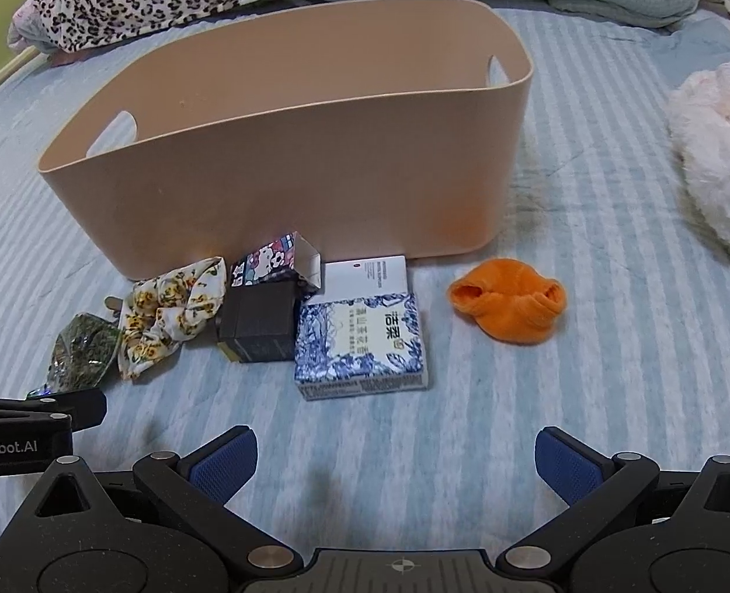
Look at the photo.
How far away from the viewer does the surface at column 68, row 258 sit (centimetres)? 30.9 centimetres
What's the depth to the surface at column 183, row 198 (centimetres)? 20.9 centimetres
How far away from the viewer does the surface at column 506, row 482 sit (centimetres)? 17.9 centimetres
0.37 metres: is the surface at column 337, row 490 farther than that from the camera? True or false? False
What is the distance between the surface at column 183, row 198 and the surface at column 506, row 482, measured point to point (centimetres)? 21.0 centimetres
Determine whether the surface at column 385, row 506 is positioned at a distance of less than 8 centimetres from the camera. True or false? False
